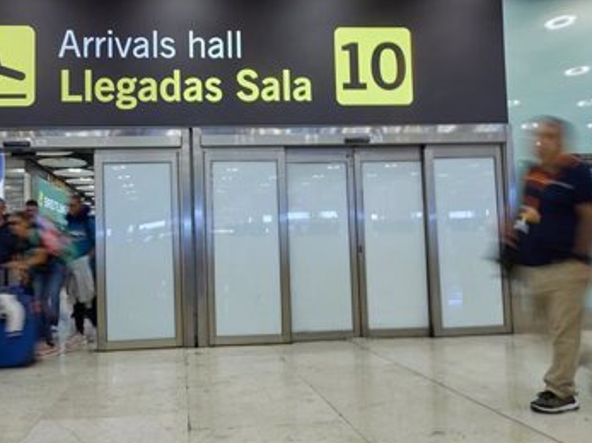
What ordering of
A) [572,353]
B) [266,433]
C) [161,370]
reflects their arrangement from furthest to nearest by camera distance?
[161,370], [572,353], [266,433]

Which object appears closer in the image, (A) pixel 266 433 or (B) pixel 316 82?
(A) pixel 266 433

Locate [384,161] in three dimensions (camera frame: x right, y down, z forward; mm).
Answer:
(943, -668, 6060)

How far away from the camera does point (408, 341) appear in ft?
18.7

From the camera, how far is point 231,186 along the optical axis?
558 cm

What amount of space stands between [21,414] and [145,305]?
2.34 metres

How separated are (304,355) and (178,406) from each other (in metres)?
1.88

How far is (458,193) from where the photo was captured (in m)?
6.19

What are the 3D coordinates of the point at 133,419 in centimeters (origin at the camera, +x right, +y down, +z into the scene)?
(-95, 116, 292)

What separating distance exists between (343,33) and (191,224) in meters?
2.67

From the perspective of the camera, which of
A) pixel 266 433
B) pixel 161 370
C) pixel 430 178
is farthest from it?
pixel 430 178

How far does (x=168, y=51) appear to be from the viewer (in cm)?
548

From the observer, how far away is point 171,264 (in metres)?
5.37

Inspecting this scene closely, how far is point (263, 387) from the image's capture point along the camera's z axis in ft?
12.1

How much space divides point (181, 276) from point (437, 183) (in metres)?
3.03

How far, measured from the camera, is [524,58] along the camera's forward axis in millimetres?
6371

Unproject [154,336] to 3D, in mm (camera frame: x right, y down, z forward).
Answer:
(-1485, 1200, 5250)

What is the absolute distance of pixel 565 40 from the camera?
6.51 m

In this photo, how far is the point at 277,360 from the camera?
15.3 ft

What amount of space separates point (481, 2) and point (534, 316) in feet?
13.3

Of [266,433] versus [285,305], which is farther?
[285,305]

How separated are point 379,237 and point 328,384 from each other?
248 cm
